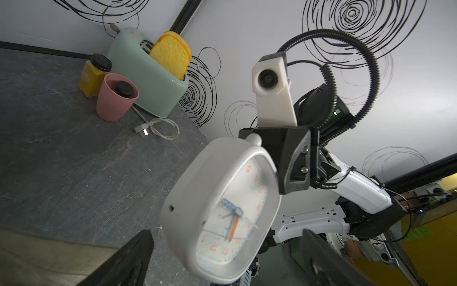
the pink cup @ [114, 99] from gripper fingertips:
42.6 centimeters
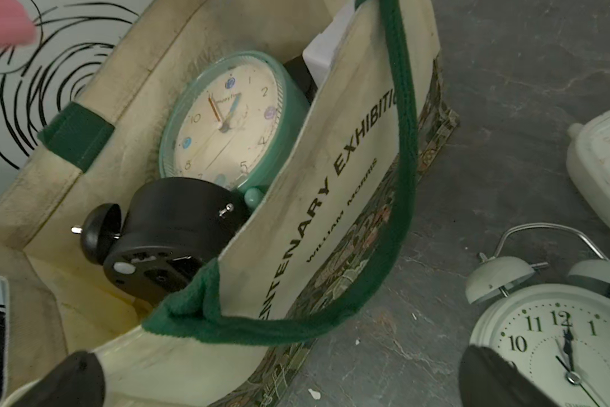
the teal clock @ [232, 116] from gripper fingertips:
21.1 centimeters
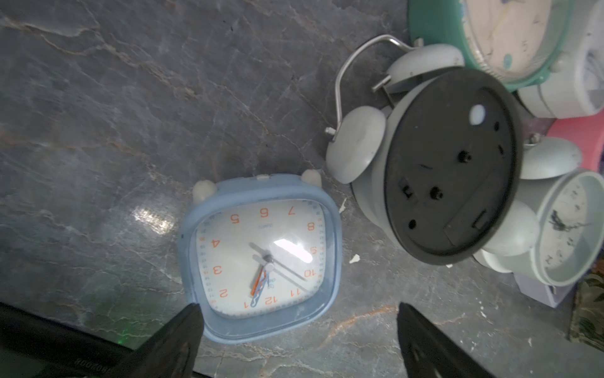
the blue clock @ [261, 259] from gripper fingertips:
3.7 centimeters
